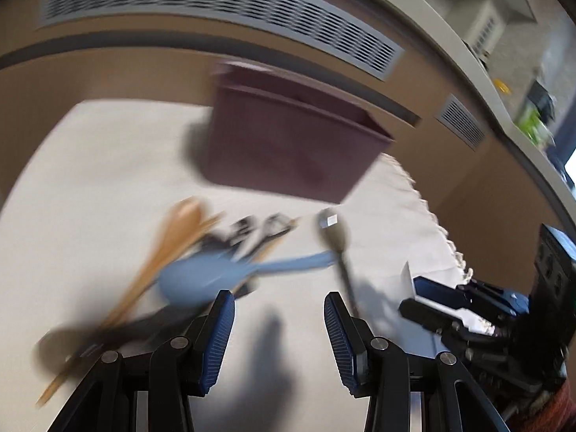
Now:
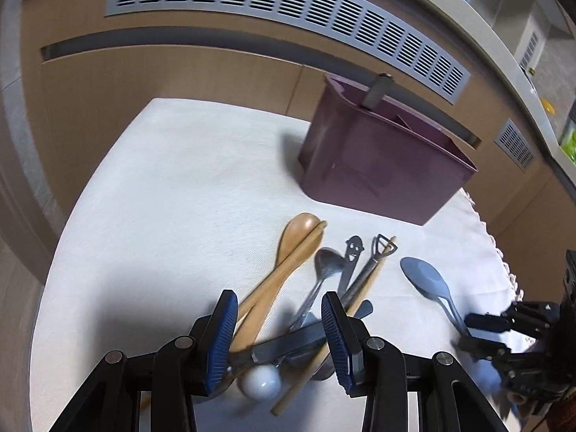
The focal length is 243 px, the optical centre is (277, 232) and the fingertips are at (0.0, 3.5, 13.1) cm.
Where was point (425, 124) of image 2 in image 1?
[336, 100]
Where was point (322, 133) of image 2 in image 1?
[214, 119]
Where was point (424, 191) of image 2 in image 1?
[334, 167]
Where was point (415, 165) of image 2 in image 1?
[321, 141]
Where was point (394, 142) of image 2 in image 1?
[293, 120]
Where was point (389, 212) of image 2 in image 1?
[297, 192]
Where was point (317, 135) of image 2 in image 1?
[212, 121]
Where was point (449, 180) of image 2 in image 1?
[363, 153]
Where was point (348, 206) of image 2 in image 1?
[252, 188]
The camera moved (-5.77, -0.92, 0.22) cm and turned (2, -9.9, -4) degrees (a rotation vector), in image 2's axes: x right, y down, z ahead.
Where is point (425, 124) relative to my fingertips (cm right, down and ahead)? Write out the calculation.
In image 1: (336, 100)
Lens distortion: too large to triangulate
Depth by eye ≈ 23.6 cm
Right of the camera ≈ 18.1 cm
Down from the camera ≈ -13.2 cm
From the fingertips = (right, down, depth) - fingertips = (18.1, -13.2, 23.6) - (0.0, 3.5, 13.1) = (18.1, -16.7, 10.5) cm
Between the fingers? no
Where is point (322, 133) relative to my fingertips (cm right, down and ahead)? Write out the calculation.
In image 1: (214, 119)
Lens distortion: too large to triangulate
Depth by eye ≈ 19.5 cm
Right of the camera ≈ 3.9 cm
Down from the camera ≈ -8.5 cm
From the fingertips = (right, down, depth) - fingertips = (3.9, -8.5, 19.5) - (0.0, 3.5, 13.1) = (3.9, -12.0, 6.4) cm
Between the fingers? no
